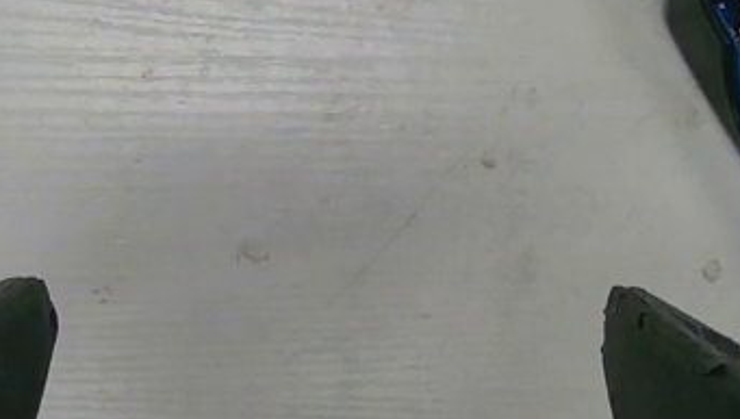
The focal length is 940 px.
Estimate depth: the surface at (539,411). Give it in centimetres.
27.8 centimetres
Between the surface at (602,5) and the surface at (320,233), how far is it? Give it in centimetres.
10.4 centimetres
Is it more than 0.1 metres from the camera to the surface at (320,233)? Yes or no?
yes
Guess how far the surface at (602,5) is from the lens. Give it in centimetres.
27.0 centimetres
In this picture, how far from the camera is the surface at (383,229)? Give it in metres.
0.265 metres
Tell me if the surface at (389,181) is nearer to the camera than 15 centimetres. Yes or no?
no
